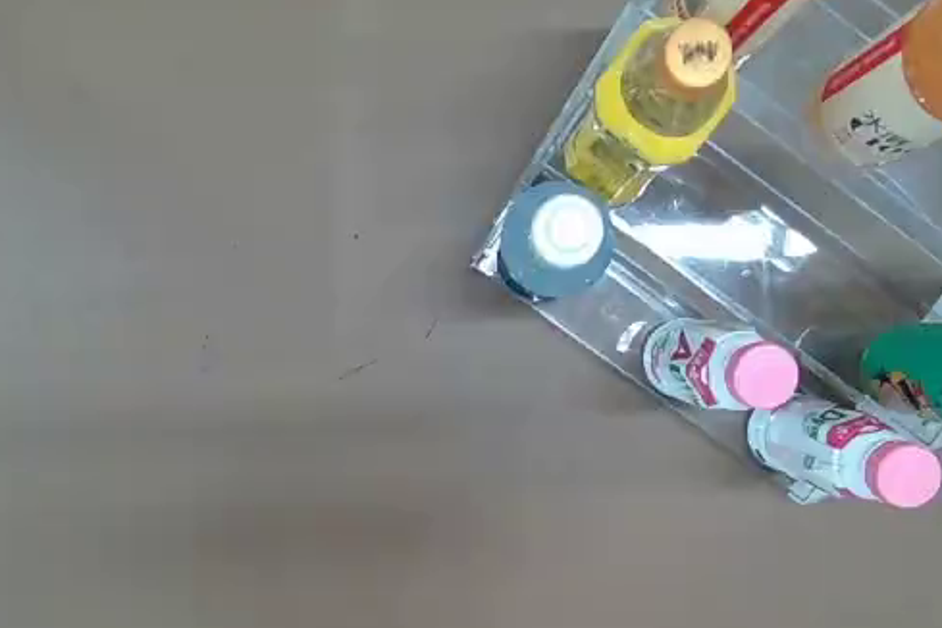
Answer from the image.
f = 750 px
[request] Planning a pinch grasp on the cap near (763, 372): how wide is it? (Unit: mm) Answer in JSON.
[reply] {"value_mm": 43}
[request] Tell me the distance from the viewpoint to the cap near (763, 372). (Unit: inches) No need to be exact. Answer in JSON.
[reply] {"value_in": 17}
